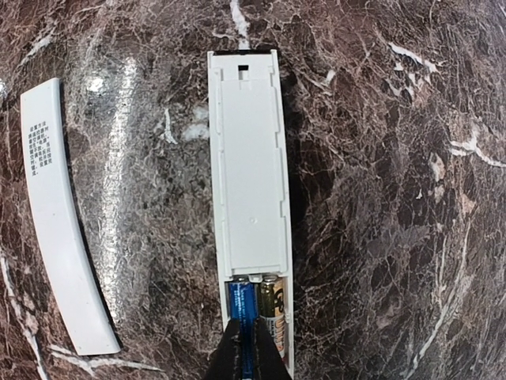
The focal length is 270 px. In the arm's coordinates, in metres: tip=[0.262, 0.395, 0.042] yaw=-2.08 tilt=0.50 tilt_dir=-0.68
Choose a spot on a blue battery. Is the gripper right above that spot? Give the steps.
Blue battery: at (241, 292)
Where the gripper would land: (241, 302)
Error right in the image: about -0.001 m
Error up in the image: about 0.013 m
Image right, in the arm's axes = (cos(yaw), sin(yaw)) = (cos(-2.08), sin(-2.08)) = (-0.487, -0.873)
Image up, in the arm's axes = (-sin(yaw), cos(yaw)) = (0.873, -0.487)
Move = error right * image right + error up * image up = -0.001 * (-0.487, -0.873) + 0.013 * (0.873, -0.487) = (0.012, -0.005) m
New position = tip + move = (0.262, 0.395) + (0.012, -0.005) = (0.274, 0.390) m
Distance to move = sqrt(0.012^2 + (-0.005)^2) = 0.013 m
Lined up (within 0.02 m)? 0.013 < 0.02, so yes
